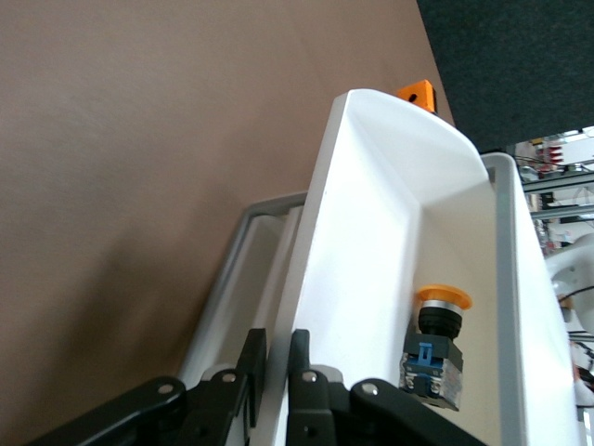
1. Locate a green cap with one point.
No green cap in view, so I can't say.
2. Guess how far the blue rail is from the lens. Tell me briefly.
I can't see the blue rail here.
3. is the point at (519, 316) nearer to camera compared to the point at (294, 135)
yes
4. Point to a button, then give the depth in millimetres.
(433, 348), 238 millimetres
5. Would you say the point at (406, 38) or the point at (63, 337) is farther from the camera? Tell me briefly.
It's the point at (406, 38).
